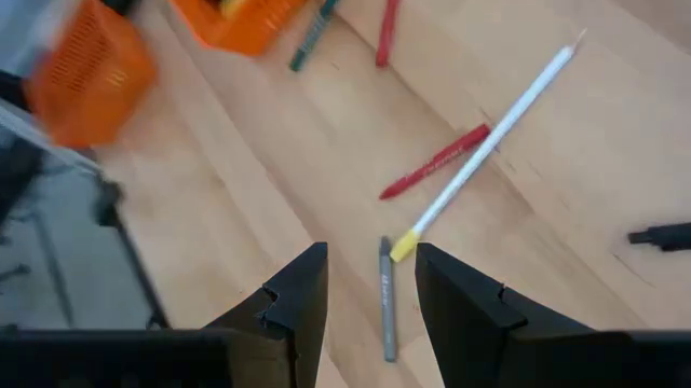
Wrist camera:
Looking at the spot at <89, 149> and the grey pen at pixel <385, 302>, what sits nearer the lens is the grey pen at pixel <385, 302>.
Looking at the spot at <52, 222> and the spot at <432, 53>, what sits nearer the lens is the spot at <432, 53>.
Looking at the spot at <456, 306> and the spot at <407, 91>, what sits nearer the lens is the spot at <456, 306>.
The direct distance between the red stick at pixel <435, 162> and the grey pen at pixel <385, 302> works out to 4.2 inches.
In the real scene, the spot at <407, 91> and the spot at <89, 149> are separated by 16.8 inches, point to point.
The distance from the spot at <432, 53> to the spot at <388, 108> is 1.9 inches.
